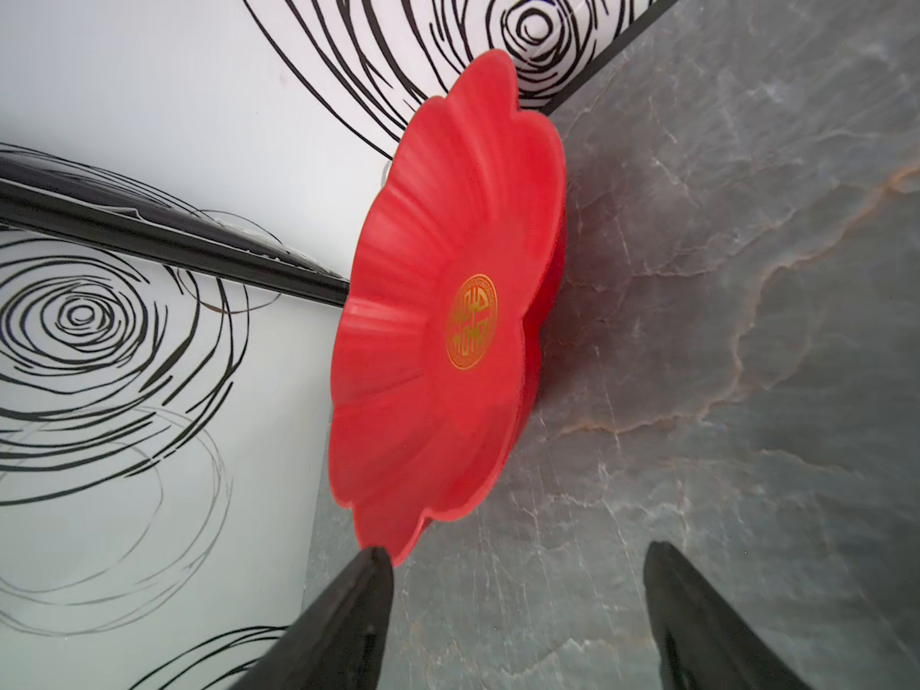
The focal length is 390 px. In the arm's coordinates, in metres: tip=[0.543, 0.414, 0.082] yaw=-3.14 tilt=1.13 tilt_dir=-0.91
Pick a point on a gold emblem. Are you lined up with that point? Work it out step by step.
Gold emblem: at (472, 319)
Spot straight below the gripper: (665, 544)
Error right in the image ≈ -0.120 m
Error up in the image ≈ 0.113 m
Image right, in the arm's axes = (cos(yaw), sin(yaw)) = (cos(-3.14), sin(-3.14)) = (-1.000, -0.002)
Image up, in the arm's axes = (-sin(yaw), cos(yaw)) = (0.002, -1.000)
Move = error right * image right + error up * image up = -0.120 * (-1.000, -0.002) + 0.113 * (0.002, -1.000) = (0.120, -0.113) m
Goal = tip + move = (0.543, 0.414) + (0.120, -0.113) = (0.663, 0.301) m
Length of the move = sqrt(0.120^2 + (-0.113)^2) = 0.165 m
Lined up (within 0.02 m)? 0.165 >= 0.02, so no
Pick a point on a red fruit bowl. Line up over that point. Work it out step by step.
Red fruit bowl: at (457, 267)
Spot straight below the gripper: (665, 544)
Error right in the image ≈ -0.141 m
Error up in the image ≈ 0.158 m
Image right, in the arm's axes = (cos(yaw), sin(yaw)) = (cos(-3.14), sin(-3.14)) = (-1.000, -0.002)
Image up, in the arm's axes = (-sin(yaw), cos(yaw)) = (0.002, -1.000)
Move = error right * image right + error up * image up = -0.141 * (-1.000, -0.002) + 0.158 * (0.002, -1.000) = (0.141, -0.158) m
Goal = tip + move = (0.543, 0.414) + (0.141, -0.158) = (0.684, 0.256) m
Length of the move = sqrt(0.141^2 + (-0.158)^2) = 0.212 m
Already lined up (within 0.02 m)? 0.212 >= 0.02, so no
